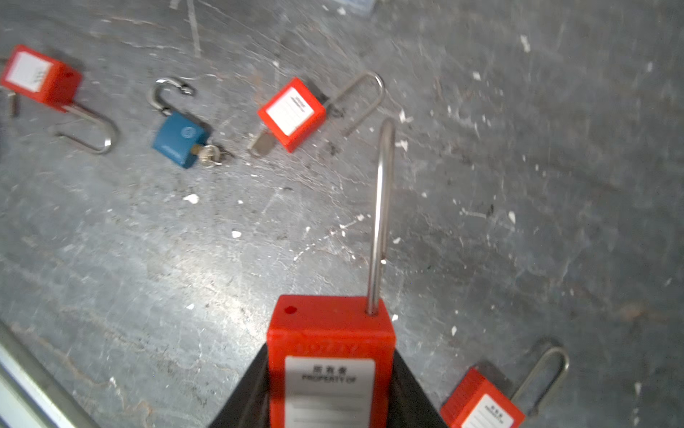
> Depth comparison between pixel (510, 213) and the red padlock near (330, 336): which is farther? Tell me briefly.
Pixel (510, 213) is the farther one.
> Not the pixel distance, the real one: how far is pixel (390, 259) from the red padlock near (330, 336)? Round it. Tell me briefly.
Around 6 inches.
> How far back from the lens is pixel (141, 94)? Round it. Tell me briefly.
Roughly 9 inches from the viewpoint.
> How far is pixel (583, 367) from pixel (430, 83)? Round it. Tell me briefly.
It's about 10 inches.
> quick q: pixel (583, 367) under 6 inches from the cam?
no
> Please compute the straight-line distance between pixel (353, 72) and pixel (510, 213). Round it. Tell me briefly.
About 7 inches, straight-line.
